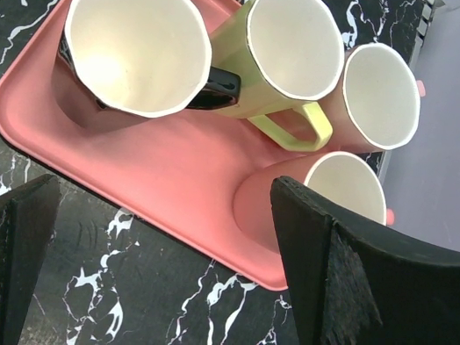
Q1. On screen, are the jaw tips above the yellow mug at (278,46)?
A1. nope

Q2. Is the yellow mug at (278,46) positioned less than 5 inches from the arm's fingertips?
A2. nope

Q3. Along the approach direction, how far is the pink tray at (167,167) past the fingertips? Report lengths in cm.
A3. roughly 10.6 centimetres

